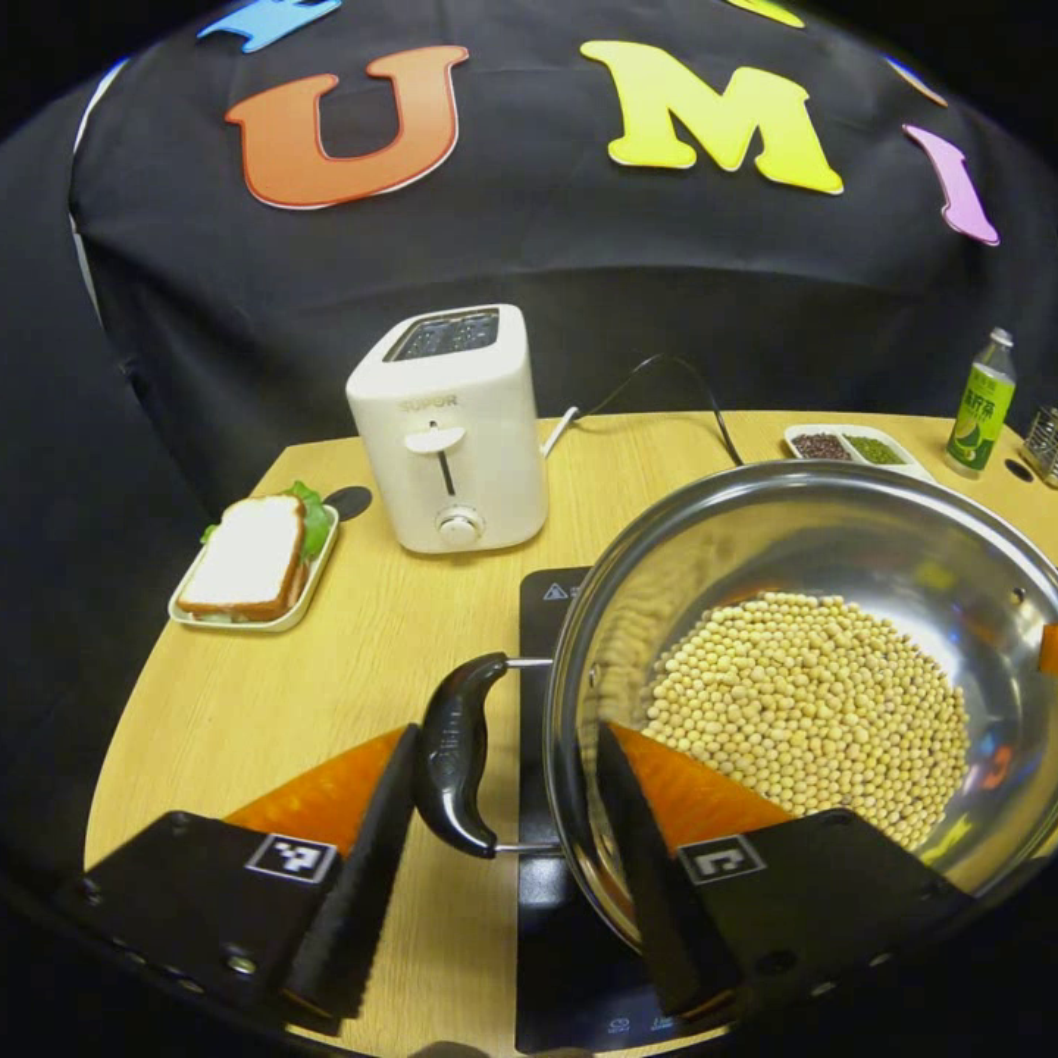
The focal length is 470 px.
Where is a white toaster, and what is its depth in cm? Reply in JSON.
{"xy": [443, 401], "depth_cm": 25.5}
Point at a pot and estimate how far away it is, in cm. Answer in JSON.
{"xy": [822, 526], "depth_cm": 19.4}
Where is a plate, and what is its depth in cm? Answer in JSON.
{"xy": [293, 614], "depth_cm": 29.2}
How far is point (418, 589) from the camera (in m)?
0.324
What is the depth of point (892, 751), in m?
0.136
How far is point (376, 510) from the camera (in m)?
0.401
